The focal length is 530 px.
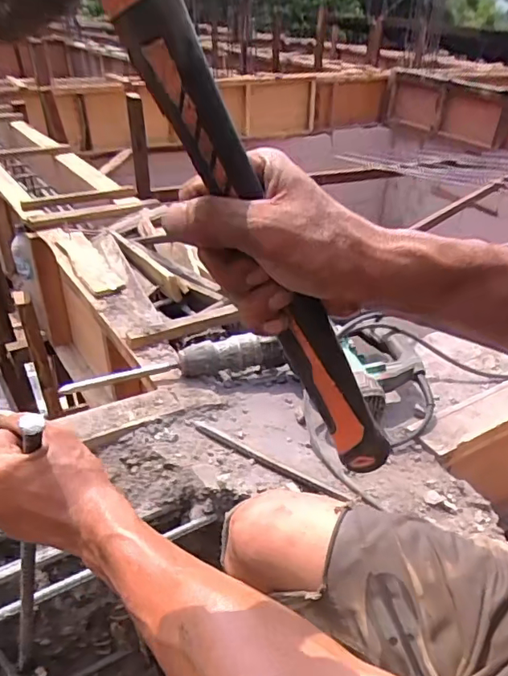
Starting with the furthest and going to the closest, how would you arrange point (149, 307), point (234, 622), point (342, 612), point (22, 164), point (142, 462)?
1. point (22, 164)
2. point (149, 307)
3. point (142, 462)
4. point (342, 612)
5. point (234, 622)

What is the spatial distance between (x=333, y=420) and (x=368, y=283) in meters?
0.116

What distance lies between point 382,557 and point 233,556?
0.473 ft

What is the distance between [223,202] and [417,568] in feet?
1.073

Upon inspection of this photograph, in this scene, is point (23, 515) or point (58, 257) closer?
point (23, 515)

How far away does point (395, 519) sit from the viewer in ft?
1.524

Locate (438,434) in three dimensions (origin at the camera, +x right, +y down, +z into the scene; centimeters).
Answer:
(26.7, 14.4, 74.3)

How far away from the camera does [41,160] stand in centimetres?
202.2

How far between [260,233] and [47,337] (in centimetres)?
149.1

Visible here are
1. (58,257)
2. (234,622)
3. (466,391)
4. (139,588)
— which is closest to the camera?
(234,622)

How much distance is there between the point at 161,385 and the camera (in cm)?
83.5

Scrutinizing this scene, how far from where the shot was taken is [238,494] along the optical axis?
2.138 ft

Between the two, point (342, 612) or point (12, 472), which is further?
point (342, 612)

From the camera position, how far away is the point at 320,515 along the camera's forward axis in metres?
0.470

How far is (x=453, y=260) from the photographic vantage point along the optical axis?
12.11 inches

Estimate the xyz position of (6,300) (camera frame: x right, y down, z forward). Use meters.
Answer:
(-0.913, -0.116, 2.028)

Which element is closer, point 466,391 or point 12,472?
point 12,472

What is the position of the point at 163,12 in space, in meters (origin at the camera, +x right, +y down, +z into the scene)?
(-0.038, -0.134, 0.252)

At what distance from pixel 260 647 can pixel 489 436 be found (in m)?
0.627

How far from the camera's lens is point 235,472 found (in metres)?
0.682

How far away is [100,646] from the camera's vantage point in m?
0.647

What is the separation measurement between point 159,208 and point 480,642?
1.292 meters

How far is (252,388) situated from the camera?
86.3 centimetres
